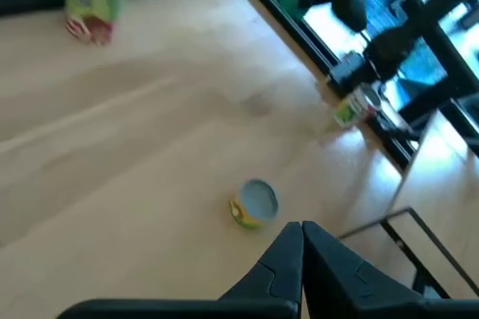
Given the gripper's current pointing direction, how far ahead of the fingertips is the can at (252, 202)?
12.1 inches
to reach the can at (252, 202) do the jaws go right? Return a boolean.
False
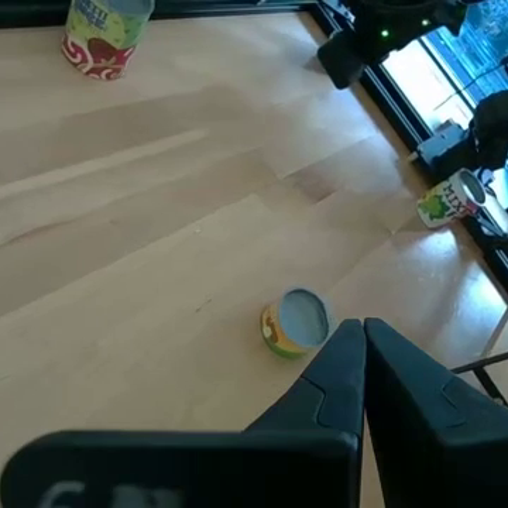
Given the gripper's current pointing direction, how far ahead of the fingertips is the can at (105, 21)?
14.0 inches
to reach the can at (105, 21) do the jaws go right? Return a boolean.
False
